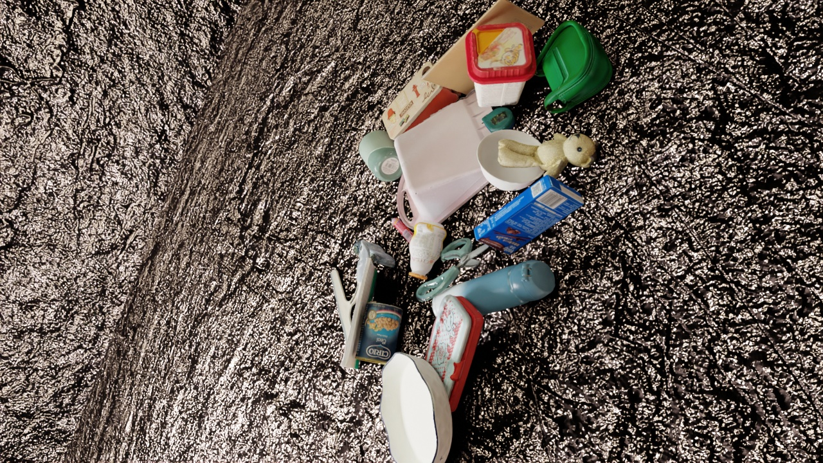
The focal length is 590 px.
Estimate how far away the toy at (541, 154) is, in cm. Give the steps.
Edge pixels: (498, 155), (595, 155)
Physical size ≈ 15.3 cm
Apparent size = 595 - 498 = 97 px
Distance = focal length × physical size / apparent size = 590 × 15.3 / 97 = 93.1 cm
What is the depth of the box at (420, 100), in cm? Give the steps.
Edge pixels: (390, 138), (446, 88)
Physical size ≈ 16.0 cm
Apparent size = √((446 - 390)² + (138 - 88)²) = 75 px
Distance = focal length × physical size / apparent size = 590 × 16.0 / 75 = 125.9 cm
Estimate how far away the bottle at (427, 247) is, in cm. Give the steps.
Edge pixels: (433, 223), (415, 277)
Physical size ≈ 10.9 cm
Apparent size = √((433 - 415)² + (277 - 223)²) = 57 px
Distance = focal length × physical size / apparent size = 590 × 10.9 / 57 = 112.8 cm
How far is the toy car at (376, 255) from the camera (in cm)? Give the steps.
Edge pixels: (353, 250), (394, 259)
Physical size ≈ 8.8 cm
Apparent size = √((394 - 353)² + (259 - 250)²) = 42 px
Distance = focal length × physical size / apparent size = 590 × 8.8 / 42 = 123.6 cm
